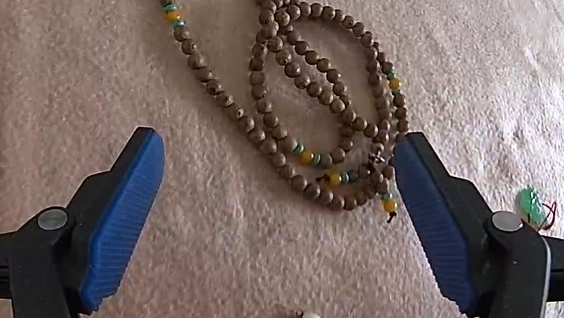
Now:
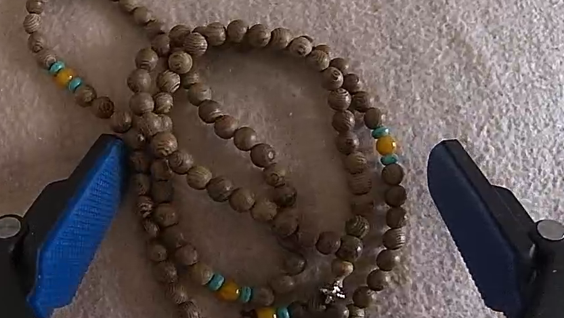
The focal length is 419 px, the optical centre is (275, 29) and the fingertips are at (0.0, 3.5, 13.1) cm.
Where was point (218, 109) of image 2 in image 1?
[308, 47]
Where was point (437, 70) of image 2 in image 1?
[419, 50]
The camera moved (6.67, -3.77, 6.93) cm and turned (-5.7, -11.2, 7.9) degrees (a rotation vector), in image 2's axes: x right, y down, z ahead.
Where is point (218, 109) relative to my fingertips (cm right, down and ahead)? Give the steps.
In image 1: (308, 47)
Lens distortion: small
Without the rotation = (308, 47) rotated by (5.7, 11.2, -7.9) degrees = (392, -6)
Shift in x = 392 − 218 = 174 px
Pixels from centre = 392 − 275 = 117 px
Depth = (focal length × move right − pixels from centre × move ahead) ÷ shift = (419 × 6.67 − 117 × 6.93) ÷ 174 = (2794.73 − 810.81) ÷ 174 = 1983.92 ÷ 174 = 11.4 cm
Right of the camera = (x − centre x) × depth ÷ focal length = (218 − 275) × 11.4 ÷ 419 = -1.6 cm
Down from the camera = (y − centre y) × depth ÷ focal length = (109 − 29) × 11.4 ÷ 419 = 2.2 cm
Offset = (right, down, depth) − fingertips = (-1.6, 2.2, 11.4) − (0.0, 3.5, 13.1) = (-1.6, -1.3, -1.7) cm
Between the fingers? maybe
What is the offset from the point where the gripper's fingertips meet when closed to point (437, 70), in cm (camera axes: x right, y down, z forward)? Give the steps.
In image 1: (419, 50)
Lens distortion: small
Without the rotation = (419, 50) rotated by (5.7, 11.2, -7.9) degrees = (518, -20)
Shift in y = -20 − 70 = -90 px
Pixels from centre = -20 − 29 = -49 px
Depth = (focal length × move down − pixels from centre × move ahead) ÷ shift = (419 × (-3.77) − (-49) × 6.93) ÷ (-90) = (-1579.63 − (-339.57)) ÷ (-90) = -1240.06 ÷ (-90) = 13.8 cm
Right of the camera ≈ 5.6 cm
Down from the camera ≈ 1.4 cm
Offset = (right, down, depth) − fingertips = (5.6, 1.4, 13.8) − (0.0, 3.5, 13.1) = (5.6, -2.1, 0.7) cm
Between the fingers? no
